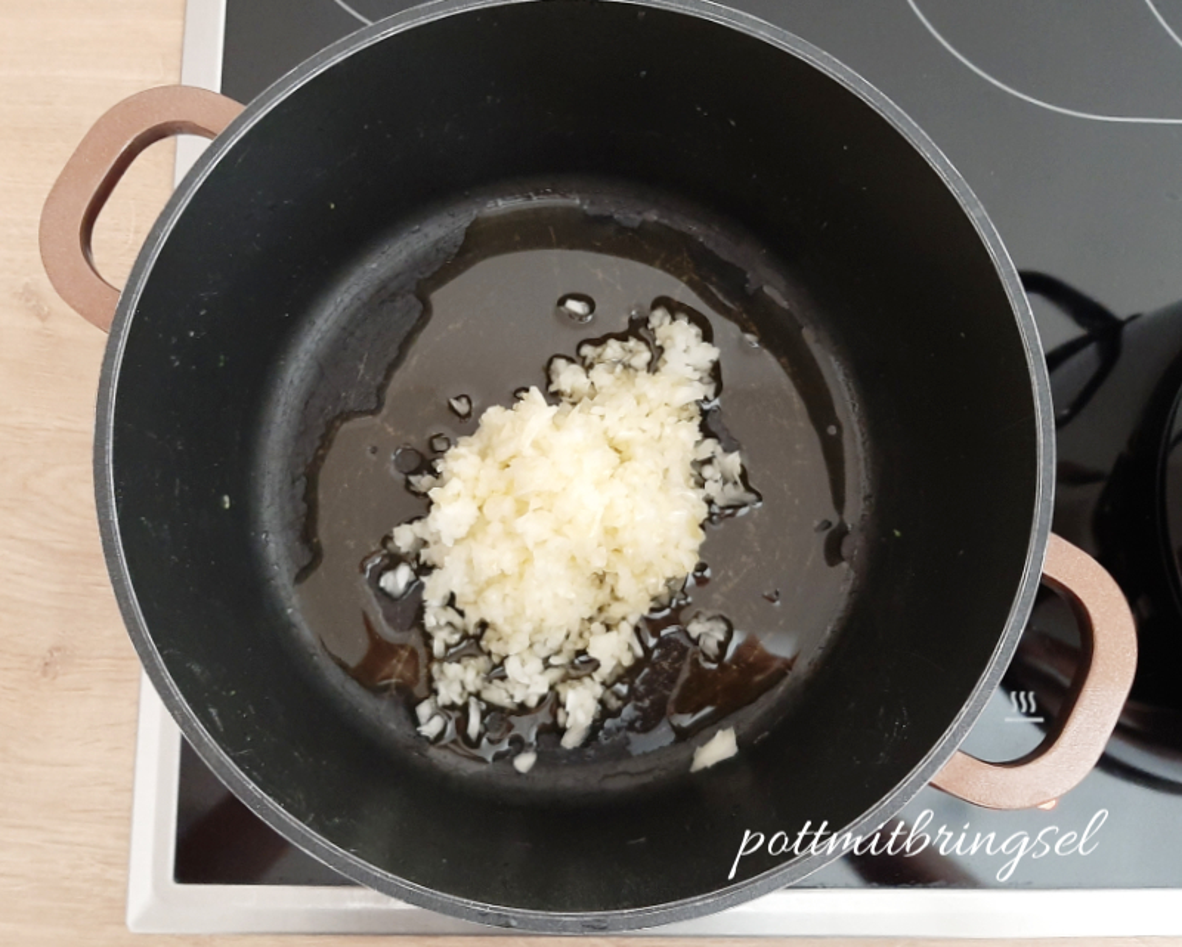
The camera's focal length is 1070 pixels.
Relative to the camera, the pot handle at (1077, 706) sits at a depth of 0.26 metres.
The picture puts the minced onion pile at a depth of 0.32 metres.
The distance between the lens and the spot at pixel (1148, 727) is 0.30 metres.
